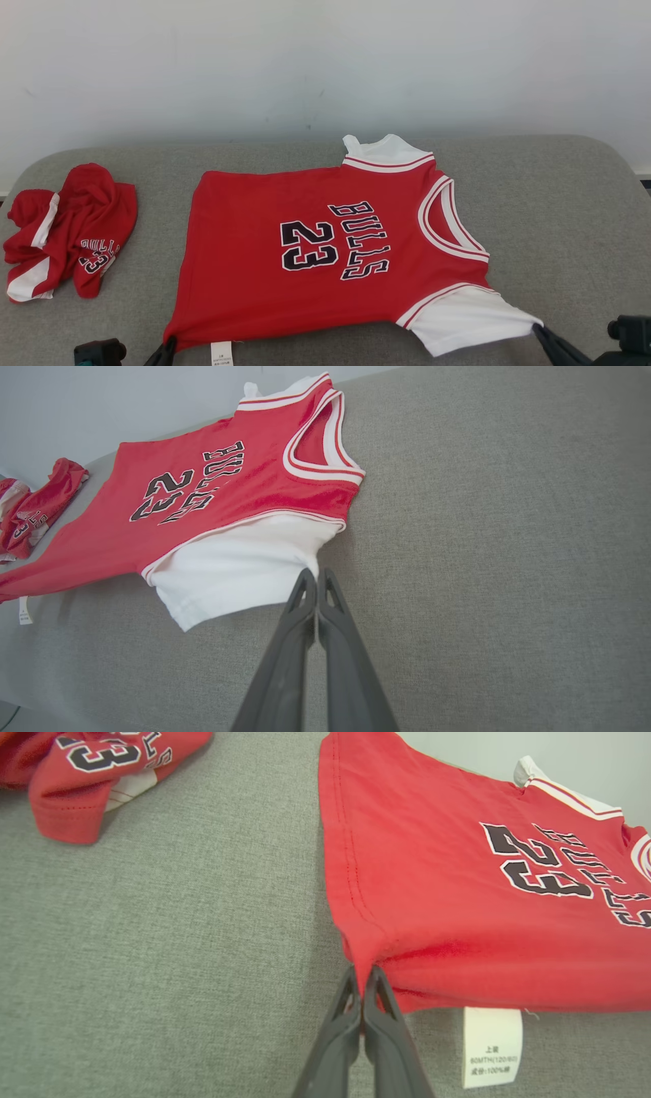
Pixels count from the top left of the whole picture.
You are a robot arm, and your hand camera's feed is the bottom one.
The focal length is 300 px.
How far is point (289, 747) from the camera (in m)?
0.246
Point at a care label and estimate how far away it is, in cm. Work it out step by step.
Pixel: (492, 1047)
Edge pixels: (492, 1086), (493, 1008)
Span in the image = sqrt((493 - 492)^2 + (1086 - 1008)^2) = 78 px
Real span: about 3.0 cm
Distance = focal length * real span / span in the image = 300 * 3.0 / 78 = 11.5 cm
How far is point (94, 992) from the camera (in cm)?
12.2
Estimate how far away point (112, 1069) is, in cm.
11.4
